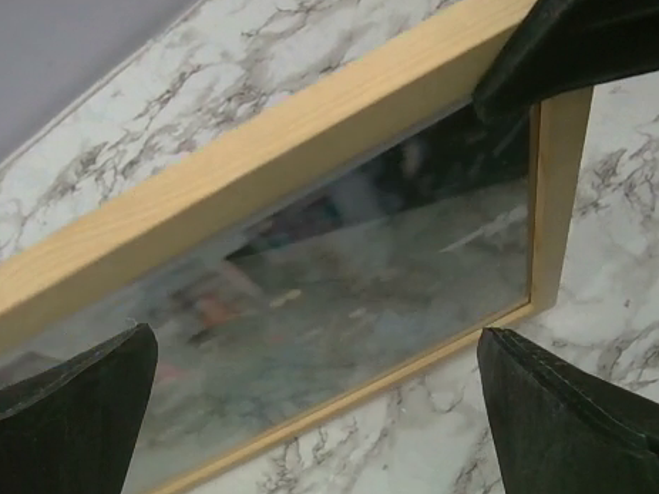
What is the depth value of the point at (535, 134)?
I'd estimate 9.5 inches.
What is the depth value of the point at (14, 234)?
I'd estimate 25.4 inches.
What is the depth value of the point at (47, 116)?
I'd estimate 27.3 inches.
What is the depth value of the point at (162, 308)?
I'd estimate 9.6 inches.
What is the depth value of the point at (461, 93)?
I'd estimate 7.7 inches.
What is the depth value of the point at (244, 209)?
I'd estimate 7.9 inches.
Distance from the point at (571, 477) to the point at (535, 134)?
Roughly 7.2 inches in a straight line.
